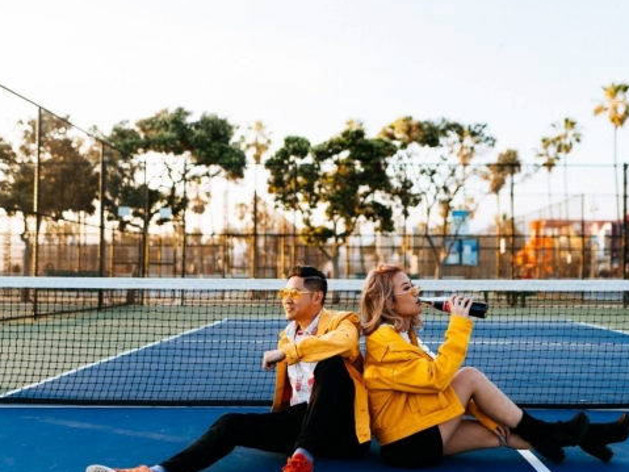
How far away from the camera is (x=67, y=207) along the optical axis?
16389 mm

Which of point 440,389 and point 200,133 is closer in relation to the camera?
point 440,389

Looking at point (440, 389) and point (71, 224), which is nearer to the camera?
point (440, 389)

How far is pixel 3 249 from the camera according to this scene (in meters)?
15.1

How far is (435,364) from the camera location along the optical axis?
10.5 ft

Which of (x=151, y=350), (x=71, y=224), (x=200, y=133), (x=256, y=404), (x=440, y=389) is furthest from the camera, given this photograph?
(x=200, y=133)

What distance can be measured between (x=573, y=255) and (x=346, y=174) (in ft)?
28.3

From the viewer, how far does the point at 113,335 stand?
10.4m

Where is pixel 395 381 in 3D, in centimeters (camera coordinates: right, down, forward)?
(40, 71, 327)

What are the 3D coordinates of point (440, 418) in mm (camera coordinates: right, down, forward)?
(619, 896, 3285)

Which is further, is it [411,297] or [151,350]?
[151,350]

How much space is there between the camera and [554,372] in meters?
6.92

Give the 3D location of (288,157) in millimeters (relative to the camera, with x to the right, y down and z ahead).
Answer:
(-894, -2706, 23562)

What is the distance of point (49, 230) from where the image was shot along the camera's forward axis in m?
15.6

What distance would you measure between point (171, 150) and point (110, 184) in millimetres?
6655

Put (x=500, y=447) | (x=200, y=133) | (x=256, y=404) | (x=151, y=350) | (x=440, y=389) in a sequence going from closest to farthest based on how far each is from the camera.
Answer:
(x=440, y=389) < (x=500, y=447) < (x=256, y=404) < (x=151, y=350) < (x=200, y=133)

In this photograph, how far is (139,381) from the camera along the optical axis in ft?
20.7

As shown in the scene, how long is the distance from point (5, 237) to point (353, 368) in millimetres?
12995

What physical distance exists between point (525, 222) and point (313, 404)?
21.8 m

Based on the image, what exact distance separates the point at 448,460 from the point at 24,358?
5.92 m

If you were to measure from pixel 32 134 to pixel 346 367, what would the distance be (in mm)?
12261

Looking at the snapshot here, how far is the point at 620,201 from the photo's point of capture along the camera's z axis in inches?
769

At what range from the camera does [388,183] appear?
23712 mm
